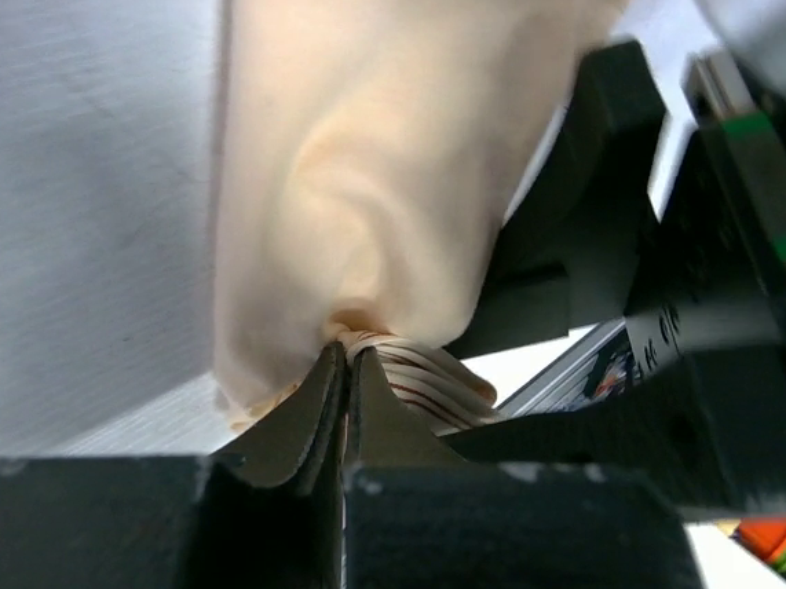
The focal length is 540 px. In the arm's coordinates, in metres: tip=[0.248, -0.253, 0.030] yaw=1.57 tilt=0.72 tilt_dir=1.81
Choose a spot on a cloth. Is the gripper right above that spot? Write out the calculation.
Cloth: at (398, 83)
Spot straight below the gripper: (315, 317)
Error right in the image: about 0.016 m
Error up in the image: about 0.070 m
Image right, in the arm's axes = (cos(yaw), sin(yaw)) = (cos(1.57), sin(1.57)) = (0.001, 1.000)
Image up, in the arm's axes = (-sin(yaw), cos(yaw)) = (-1.000, 0.001)
Move = error right * image right + error up * image up = 0.016 * (0.001, 1.000) + 0.070 * (-1.000, 0.001) = (-0.070, 0.016) m
Target = tip + move = (0.248, -0.253) + (-0.070, 0.016) = (0.178, -0.237) m
Length of the move = sqrt((-0.070)^2 + 0.016^2) = 0.072 m
Lined up (within 0.02 m)? 0.072 >= 0.02, so no
